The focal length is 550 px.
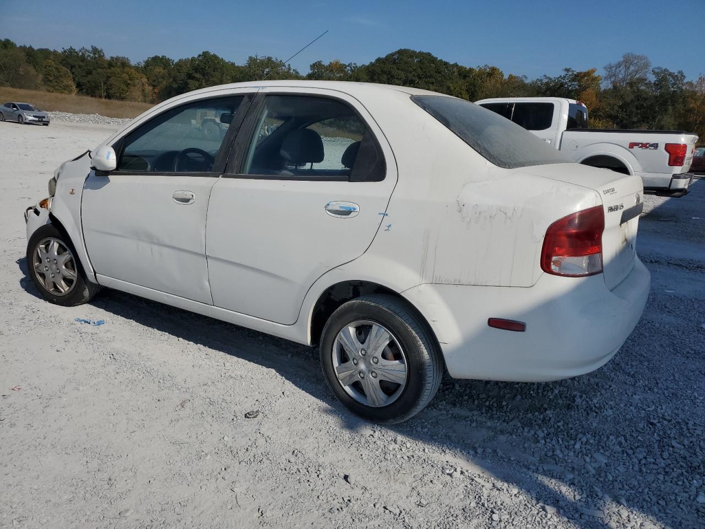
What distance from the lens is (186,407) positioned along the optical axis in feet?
10.4

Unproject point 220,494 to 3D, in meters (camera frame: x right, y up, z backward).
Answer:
(-0.59, -1.03, -2.48)

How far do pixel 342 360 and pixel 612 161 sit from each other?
31.6 ft

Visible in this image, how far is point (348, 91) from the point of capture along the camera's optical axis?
320 centimetres

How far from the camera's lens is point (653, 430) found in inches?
119

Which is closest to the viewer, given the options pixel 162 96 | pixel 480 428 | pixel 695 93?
pixel 480 428

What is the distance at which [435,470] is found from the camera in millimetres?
2697

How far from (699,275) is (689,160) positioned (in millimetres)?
5344

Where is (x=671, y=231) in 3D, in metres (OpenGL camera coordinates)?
(5.39, 0.56, -9.33)

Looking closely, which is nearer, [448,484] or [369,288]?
[448,484]

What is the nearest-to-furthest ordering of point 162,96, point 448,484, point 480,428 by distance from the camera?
point 448,484 → point 480,428 → point 162,96

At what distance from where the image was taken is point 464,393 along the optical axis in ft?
11.3

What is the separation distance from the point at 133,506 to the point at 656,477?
7.91ft

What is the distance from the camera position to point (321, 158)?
3361 millimetres

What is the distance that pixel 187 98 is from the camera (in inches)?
149

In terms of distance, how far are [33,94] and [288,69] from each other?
6346 cm

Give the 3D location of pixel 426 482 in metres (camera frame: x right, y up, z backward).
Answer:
(0.35, -1.03, -2.60)

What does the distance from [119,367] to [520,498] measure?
8.45 feet

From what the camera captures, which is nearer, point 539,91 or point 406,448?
point 406,448

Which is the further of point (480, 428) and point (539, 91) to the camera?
point (539, 91)

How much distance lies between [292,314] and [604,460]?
1.82 meters

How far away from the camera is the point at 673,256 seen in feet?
23.7

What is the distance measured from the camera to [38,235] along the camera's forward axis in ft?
15.0
